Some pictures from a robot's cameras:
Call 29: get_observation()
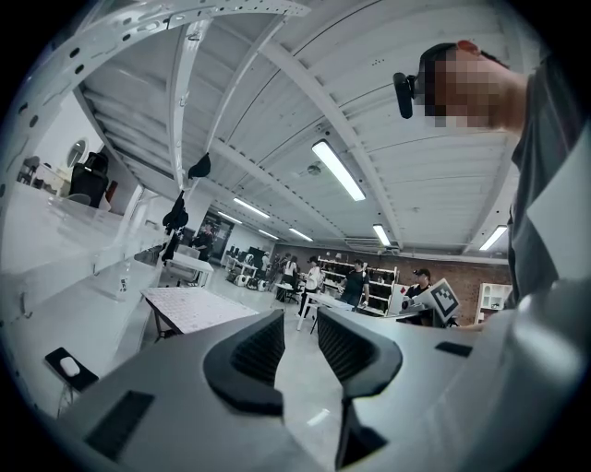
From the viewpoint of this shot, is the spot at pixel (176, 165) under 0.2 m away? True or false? false
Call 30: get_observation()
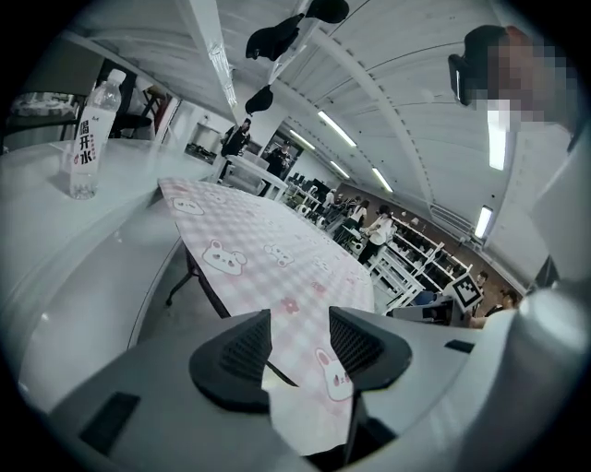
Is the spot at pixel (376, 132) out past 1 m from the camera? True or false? true
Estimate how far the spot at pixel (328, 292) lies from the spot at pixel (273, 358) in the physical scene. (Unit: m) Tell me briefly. Straight line: 0.23 m.
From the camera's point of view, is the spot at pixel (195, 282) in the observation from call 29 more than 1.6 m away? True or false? true
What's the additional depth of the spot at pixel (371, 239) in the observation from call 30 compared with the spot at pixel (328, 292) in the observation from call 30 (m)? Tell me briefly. Depth difference is 2.27 m.
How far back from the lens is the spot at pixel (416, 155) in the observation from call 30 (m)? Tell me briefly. 2.09 m from the camera.
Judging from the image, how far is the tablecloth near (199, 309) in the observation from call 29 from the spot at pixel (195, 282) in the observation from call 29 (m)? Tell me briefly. Somewhere around 2.05 m.
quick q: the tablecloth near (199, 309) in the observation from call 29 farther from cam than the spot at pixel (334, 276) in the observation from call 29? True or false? false
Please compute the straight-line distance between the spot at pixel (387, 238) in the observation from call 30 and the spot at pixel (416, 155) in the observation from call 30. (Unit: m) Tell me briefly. Around 1.86 m, point to point.
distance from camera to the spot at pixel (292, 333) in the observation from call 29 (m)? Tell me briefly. I'd say 2.26 m.
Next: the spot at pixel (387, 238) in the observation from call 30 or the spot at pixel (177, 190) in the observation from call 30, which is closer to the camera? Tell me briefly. The spot at pixel (177, 190) in the observation from call 30 sits closer.
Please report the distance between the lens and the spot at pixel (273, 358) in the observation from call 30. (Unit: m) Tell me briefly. Around 0.13 m.
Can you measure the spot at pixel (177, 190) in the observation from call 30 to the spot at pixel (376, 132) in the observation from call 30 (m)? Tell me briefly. About 3.70 m, straight-line.
